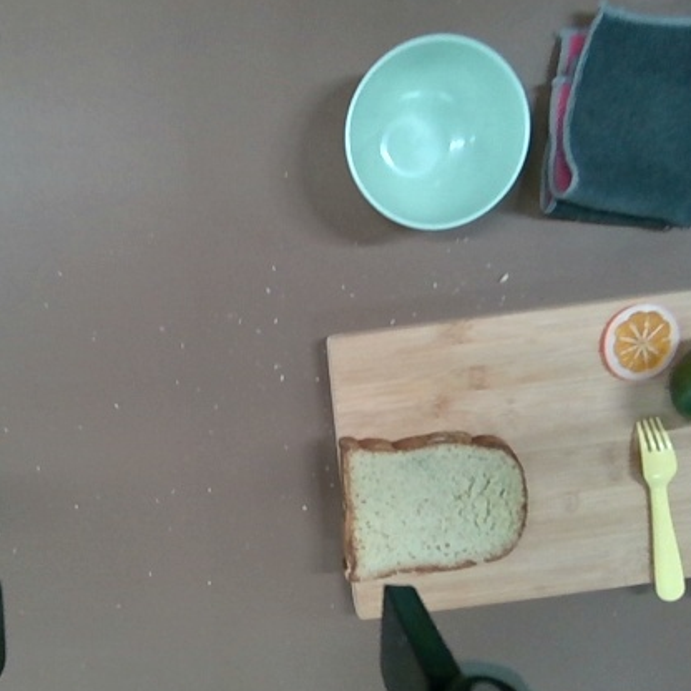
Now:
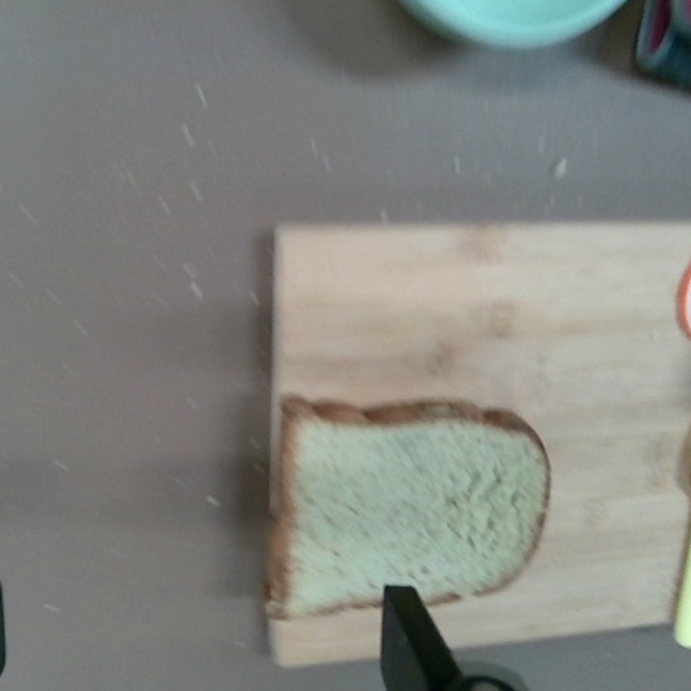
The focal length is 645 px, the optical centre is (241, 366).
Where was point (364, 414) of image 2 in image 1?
[392, 445]
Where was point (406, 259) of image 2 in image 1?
[408, 348]
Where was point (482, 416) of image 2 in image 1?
[470, 440]
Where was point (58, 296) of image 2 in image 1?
[202, 389]
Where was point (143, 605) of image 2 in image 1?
[267, 579]
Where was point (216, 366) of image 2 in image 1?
[299, 422]
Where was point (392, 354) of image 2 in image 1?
[408, 406]
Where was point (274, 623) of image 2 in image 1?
[352, 584]
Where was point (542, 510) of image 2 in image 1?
[524, 500]
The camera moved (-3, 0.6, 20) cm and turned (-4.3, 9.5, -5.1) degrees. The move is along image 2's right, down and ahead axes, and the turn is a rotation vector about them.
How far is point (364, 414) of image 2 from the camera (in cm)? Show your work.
Same point in image 1: (392, 445)
Lens distortion: small
Without the rotation = (392, 445) rotated by (4.3, -9.5, 5.1) degrees = (277, 403)
Parallax in x = 277 - 364 = -87 px
Pixels from centre = 277 - 241 = 36 px
Depth = (focal length · move right - pixels from centre · move ahead) / parallax = (645 · (-3) - 36 · 20) / (-87) = (-1935 - 720) / (-87) = -2655 / (-87) = 30.5 cm
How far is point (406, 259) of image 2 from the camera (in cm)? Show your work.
Same point in image 1: (408, 348)
Lens distortion: small
Without the rotation = (408, 348) rotated by (4.3, -9.5, 5.1) degrees = (301, 310)
Parallax in x = 301 - 406 = -105 px
Pixels from centre = 301 - 241 = 60 px
Depth = (focal length · move right - pixels from centre · move ahead) / parallax = (645 · (-3) - 60 · 20) / (-105) = (-1935 - 1200) / (-105) = -3135 / (-105) = 29.9 cm
